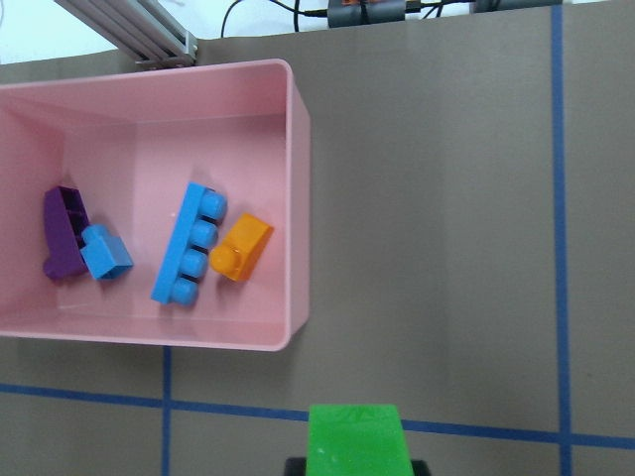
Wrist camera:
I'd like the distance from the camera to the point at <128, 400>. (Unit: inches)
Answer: 19.7
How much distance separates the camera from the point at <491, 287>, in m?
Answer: 0.430
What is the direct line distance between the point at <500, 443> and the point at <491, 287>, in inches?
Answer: 5.7
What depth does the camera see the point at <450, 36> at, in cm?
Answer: 44.3
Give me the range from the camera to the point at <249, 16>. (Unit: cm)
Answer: 58.6
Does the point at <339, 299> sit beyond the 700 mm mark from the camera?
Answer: No
